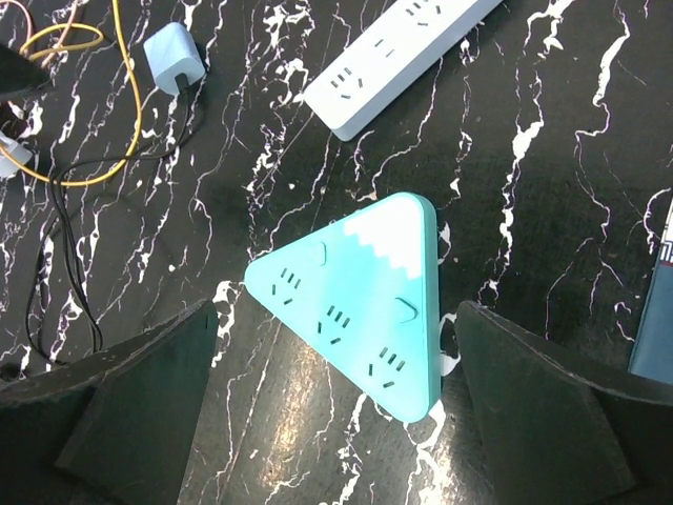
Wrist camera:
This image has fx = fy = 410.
**In a horizontally flipped copy of this photo, which side of the teal triangular socket block located at (353, 288) would the pale blue plug be on: left or right?**
Right

**If a robot used the white power strip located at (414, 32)'s position as its estimate of where the pale blue plug is, which way would that estimate be off in the image, right or left?**
Right

